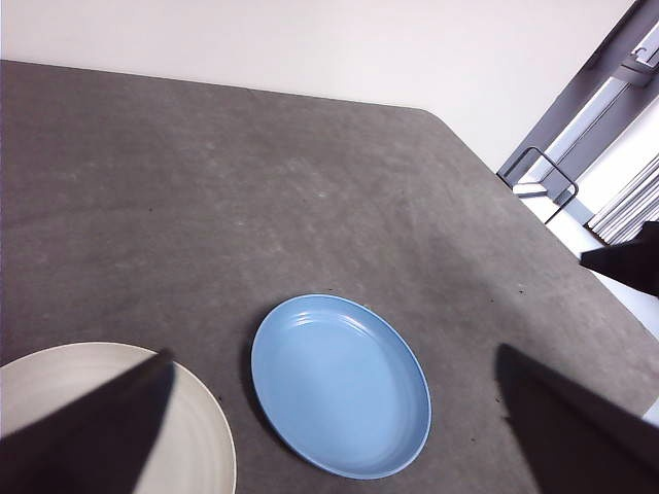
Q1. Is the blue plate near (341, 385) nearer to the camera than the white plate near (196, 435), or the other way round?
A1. The white plate is closer to the camera.

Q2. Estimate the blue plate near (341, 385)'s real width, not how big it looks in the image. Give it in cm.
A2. Somewhere near 20 cm.

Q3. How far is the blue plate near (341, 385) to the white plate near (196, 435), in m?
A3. Close to 0.15 m.

